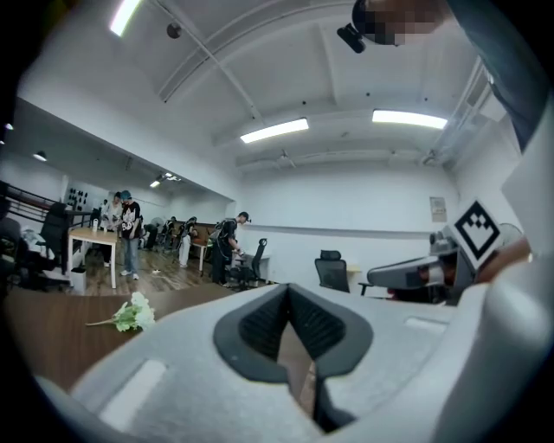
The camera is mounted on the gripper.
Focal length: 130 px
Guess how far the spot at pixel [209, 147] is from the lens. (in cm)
roughly 274.0 cm
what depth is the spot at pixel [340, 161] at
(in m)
roughly 2.878 m
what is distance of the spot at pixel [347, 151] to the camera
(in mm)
roughly 2419 mm
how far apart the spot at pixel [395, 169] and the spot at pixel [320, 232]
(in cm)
roughly 231.7 cm
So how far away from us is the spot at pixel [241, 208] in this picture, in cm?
roughly 379.5 cm
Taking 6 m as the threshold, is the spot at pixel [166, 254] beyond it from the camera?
nope
